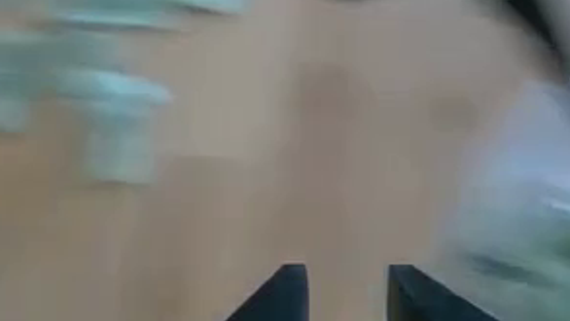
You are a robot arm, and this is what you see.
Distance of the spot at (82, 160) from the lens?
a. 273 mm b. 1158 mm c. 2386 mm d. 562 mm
a
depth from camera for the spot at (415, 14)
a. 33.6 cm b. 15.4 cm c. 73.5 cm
a
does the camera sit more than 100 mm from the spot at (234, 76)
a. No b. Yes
b
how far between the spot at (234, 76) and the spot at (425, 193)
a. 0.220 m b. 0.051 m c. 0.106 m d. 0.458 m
c
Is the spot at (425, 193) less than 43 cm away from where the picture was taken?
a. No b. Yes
b
